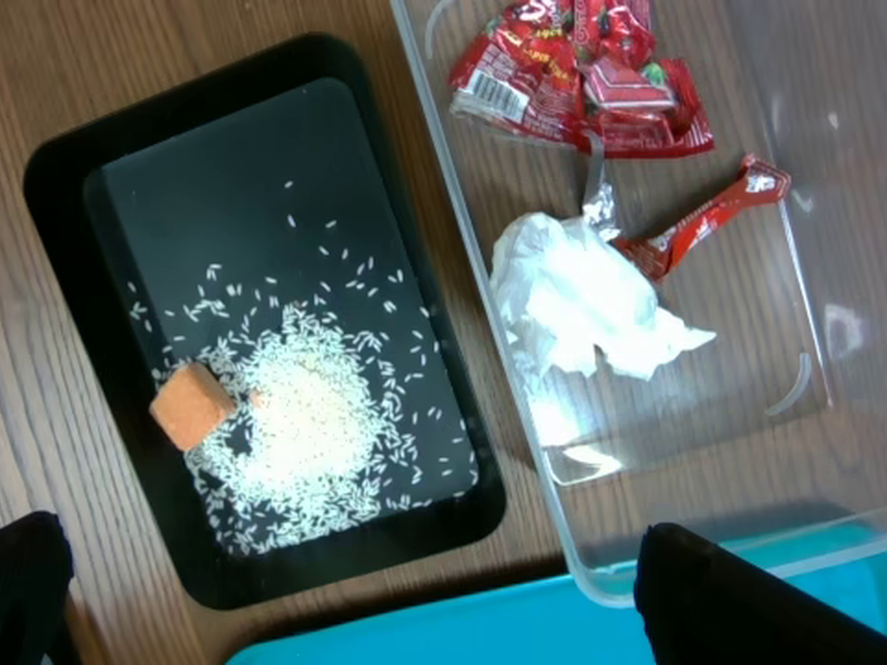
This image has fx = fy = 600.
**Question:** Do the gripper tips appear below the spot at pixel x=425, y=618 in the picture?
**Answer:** no

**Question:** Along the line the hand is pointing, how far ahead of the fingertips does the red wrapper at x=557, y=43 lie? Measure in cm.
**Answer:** 25.6 cm

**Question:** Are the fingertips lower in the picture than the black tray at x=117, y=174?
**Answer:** yes

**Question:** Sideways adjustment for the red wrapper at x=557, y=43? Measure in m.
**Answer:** right 0.099 m

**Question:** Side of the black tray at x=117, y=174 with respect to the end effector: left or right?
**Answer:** left

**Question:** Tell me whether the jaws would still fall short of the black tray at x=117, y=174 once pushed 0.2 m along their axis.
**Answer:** yes

